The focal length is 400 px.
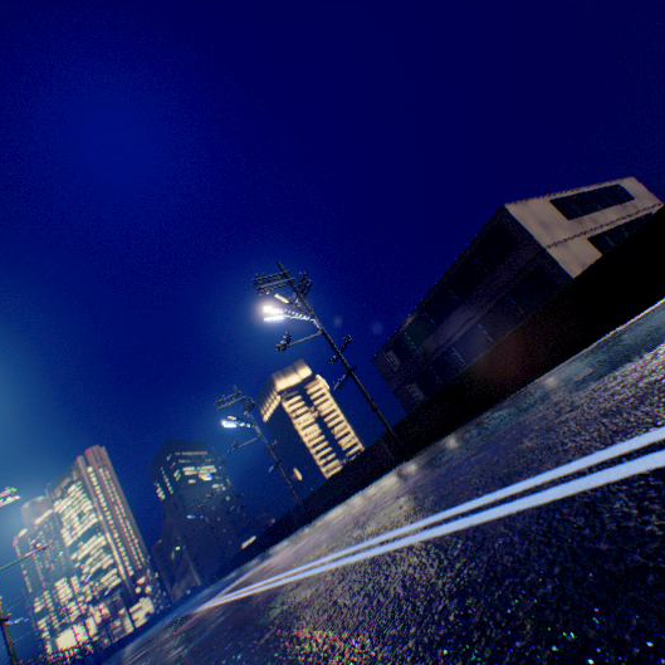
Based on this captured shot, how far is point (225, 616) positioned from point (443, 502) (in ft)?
15.4

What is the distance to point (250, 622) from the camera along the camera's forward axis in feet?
13.0

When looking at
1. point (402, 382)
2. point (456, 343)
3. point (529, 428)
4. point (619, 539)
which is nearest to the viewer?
point (619, 539)

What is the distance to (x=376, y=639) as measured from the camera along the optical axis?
157cm

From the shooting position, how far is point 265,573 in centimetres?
880

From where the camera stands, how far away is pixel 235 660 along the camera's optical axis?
2876 millimetres

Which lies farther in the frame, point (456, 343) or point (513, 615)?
point (456, 343)

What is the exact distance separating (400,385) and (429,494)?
87.4 feet

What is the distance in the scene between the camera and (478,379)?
37.7ft

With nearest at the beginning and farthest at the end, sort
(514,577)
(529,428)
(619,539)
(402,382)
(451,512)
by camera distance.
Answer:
(619,539) → (514,577) → (451,512) → (529,428) → (402,382)

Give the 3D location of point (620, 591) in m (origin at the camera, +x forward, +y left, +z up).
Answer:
(0.88, -0.65, -0.58)

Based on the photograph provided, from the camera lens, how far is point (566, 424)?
2.84m

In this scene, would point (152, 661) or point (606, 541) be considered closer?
point (606, 541)

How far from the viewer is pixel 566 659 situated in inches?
32.0

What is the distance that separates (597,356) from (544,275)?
16.1 metres

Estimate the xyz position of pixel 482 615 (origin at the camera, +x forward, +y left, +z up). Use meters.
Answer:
(1.20, -0.45, -0.85)

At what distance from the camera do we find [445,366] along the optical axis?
26907 mm

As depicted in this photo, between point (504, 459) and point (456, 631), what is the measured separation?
218cm

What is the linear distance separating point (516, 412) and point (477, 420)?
4652 millimetres

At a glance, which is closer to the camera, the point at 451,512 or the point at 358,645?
the point at 358,645

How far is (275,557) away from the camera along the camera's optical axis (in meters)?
12.5

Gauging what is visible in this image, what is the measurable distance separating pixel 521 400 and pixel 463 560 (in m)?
6.15

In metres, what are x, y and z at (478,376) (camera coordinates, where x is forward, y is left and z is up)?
(11.47, -4.25, -1.28)
